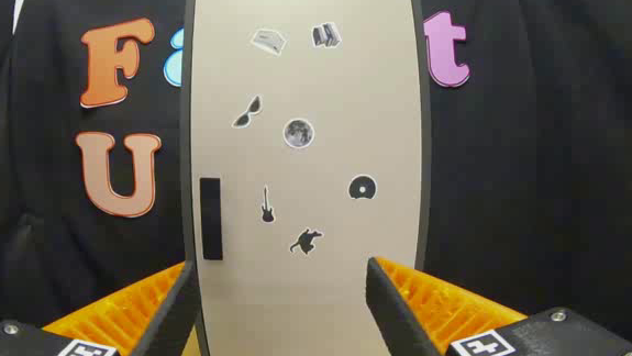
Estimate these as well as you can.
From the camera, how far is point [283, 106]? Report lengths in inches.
Roughly 19.6 inches from the viewpoint.
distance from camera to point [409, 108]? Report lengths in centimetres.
Roughly 52.1 centimetres.
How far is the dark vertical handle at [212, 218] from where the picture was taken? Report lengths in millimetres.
I'd estimate 494 millimetres.
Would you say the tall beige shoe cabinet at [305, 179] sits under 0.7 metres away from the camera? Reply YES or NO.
YES
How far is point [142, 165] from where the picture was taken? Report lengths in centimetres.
About 97.7 centimetres.
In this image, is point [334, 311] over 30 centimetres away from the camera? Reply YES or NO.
YES
